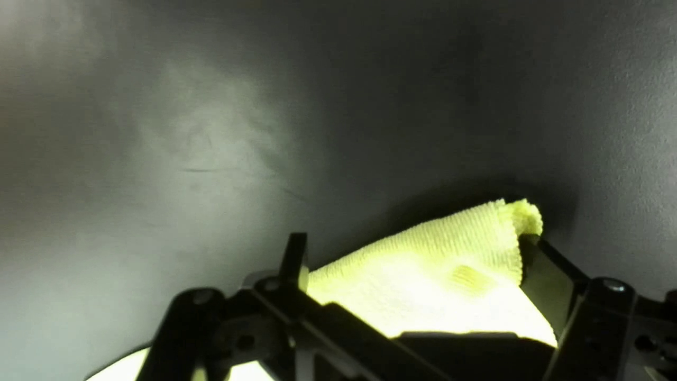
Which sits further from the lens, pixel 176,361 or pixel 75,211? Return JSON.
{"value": "pixel 75,211"}
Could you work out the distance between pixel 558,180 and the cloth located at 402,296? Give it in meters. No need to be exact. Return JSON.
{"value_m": 0.09}
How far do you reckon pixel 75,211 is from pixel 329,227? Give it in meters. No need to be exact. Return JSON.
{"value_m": 0.18}
